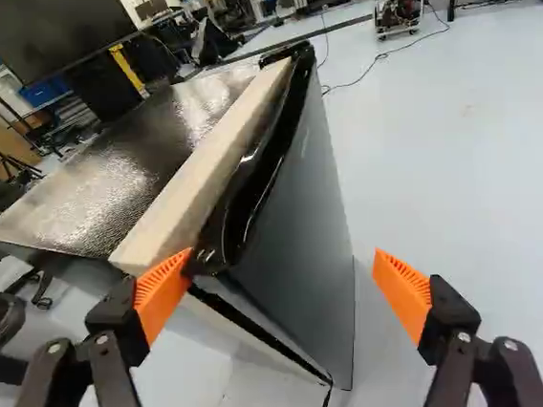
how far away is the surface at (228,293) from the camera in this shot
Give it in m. 0.179 metres.
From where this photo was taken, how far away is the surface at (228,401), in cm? 75.1 centimetres.
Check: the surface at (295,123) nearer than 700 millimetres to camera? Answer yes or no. Yes.
